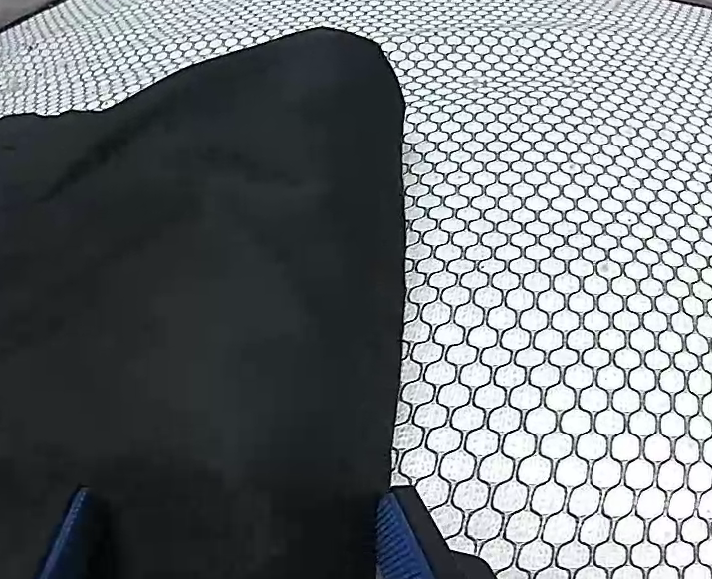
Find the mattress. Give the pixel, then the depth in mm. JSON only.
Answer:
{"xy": [656, 261], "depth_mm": 191}

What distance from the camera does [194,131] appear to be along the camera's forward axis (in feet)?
0.612

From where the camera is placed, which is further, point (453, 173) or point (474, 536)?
point (453, 173)

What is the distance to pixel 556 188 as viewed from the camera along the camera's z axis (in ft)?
0.715

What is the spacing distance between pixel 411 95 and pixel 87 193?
15.6 centimetres

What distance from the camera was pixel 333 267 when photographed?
0.153 m

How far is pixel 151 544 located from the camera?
0.350 feet

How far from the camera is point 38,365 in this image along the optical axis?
14.6 cm

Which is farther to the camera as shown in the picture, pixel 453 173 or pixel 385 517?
pixel 453 173

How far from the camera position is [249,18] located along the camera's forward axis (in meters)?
0.354

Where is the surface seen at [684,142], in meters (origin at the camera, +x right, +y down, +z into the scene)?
(0.149, -0.067, 0.239)

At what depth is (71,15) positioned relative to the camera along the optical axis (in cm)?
43.7

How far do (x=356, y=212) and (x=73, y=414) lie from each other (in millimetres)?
91

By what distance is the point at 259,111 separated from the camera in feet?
0.615

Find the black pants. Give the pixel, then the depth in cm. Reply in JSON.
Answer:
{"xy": [128, 281], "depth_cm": 15.6}

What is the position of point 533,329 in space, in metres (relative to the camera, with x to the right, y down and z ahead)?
(0.053, 0.011, 0.177)

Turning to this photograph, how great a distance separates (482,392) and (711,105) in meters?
0.217

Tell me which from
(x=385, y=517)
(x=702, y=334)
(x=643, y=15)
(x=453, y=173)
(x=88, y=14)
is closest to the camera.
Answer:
(x=385, y=517)

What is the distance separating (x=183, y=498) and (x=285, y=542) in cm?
2.3
